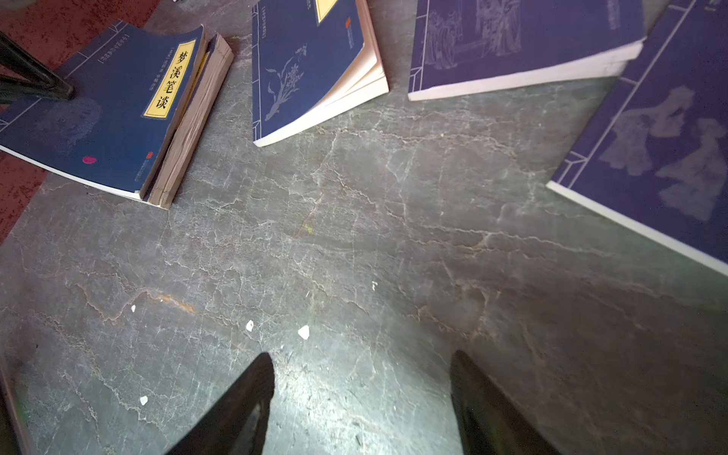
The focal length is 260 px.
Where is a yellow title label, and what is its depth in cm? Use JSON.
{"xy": [160, 105], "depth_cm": 26.5}
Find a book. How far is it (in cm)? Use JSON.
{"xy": [317, 60], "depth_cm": 22.0}
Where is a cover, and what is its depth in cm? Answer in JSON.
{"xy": [94, 138], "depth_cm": 26.2}
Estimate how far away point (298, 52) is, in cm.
24.1
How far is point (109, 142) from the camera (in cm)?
25.9
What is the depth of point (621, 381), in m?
0.121
